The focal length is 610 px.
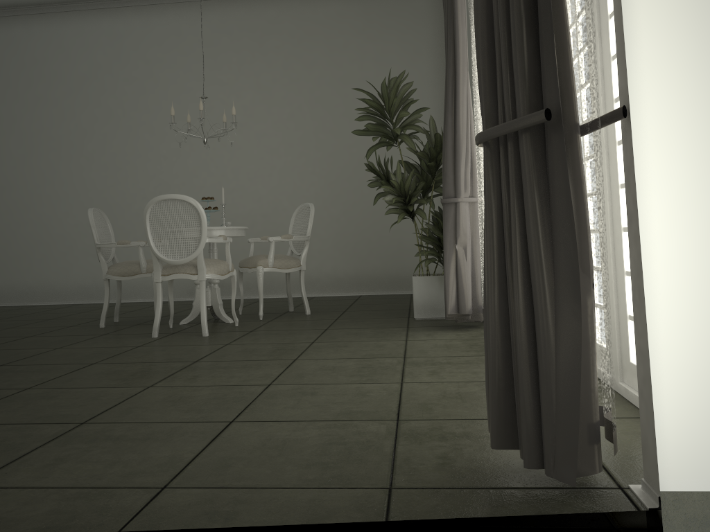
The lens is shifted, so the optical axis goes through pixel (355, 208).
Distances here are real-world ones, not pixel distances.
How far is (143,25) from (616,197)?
7232mm

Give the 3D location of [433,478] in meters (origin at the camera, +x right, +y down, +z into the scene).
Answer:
(0.21, 0.73, 1.66)

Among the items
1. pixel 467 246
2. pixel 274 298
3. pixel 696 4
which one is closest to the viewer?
pixel 696 4

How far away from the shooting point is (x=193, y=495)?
161 centimetres

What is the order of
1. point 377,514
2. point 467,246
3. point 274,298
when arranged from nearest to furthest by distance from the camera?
point 377,514
point 467,246
point 274,298

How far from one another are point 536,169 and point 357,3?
6725 millimetres

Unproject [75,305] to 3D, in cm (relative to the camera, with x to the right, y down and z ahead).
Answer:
(-354, 123, 777)

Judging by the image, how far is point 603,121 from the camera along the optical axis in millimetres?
1588

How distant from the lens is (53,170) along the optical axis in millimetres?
8108

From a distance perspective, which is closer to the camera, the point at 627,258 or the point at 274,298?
the point at 627,258

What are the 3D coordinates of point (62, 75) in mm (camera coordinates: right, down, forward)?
(-3908, -1777, 8167)

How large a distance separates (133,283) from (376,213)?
3.28m

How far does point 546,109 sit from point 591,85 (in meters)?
0.22

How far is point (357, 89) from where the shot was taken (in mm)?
5099

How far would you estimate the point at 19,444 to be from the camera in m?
2.10

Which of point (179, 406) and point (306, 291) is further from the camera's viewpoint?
point (306, 291)

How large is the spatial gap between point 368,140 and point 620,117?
246 inches

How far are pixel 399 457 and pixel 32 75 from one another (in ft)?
26.9

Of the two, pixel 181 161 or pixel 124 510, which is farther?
pixel 181 161

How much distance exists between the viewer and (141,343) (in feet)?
14.2

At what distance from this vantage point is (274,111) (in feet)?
25.8

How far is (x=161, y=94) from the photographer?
8.01m

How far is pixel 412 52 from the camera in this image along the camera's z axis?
25.3ft
